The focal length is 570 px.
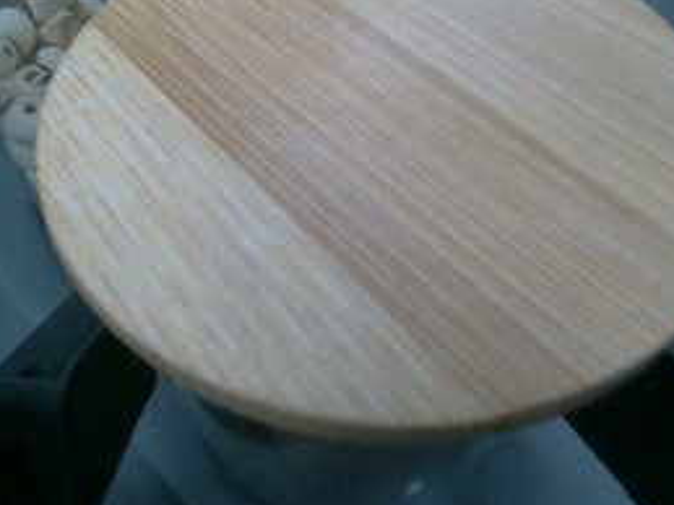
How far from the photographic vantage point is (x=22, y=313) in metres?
0.123

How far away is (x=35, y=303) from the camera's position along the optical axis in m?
0.125

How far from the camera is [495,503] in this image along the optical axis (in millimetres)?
105

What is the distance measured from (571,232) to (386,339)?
1.7cm

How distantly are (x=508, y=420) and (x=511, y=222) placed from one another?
16 millimetres

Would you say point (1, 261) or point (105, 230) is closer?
point (105, 230)

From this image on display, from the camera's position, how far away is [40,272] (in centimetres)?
13.5

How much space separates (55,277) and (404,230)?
114 mm

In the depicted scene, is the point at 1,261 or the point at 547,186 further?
the point at 1,261

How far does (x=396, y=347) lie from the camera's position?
0.127 feet

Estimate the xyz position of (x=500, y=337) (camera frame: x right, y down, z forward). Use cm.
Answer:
(1.1, 0.6, 4.0)

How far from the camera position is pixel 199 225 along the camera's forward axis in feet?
0.142

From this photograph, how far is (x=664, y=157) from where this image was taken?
49 millimetres

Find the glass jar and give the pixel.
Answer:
[318, 467]

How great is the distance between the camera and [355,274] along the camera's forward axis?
0.042 meters

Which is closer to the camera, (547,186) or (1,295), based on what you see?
(547,186)

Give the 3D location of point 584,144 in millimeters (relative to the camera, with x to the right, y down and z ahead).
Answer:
(21, -9, 50)
